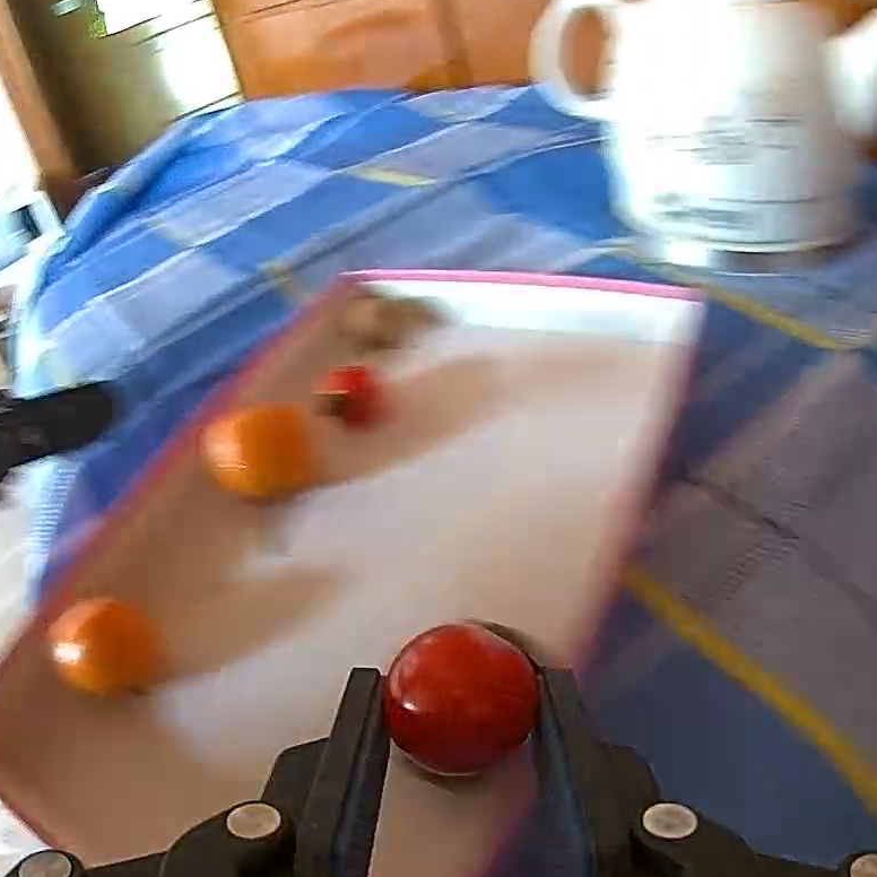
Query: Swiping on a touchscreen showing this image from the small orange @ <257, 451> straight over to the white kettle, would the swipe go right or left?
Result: right
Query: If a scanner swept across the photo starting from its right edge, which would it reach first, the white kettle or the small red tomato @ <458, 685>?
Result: the white kettle
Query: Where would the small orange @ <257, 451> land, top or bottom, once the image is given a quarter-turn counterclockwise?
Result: bottom
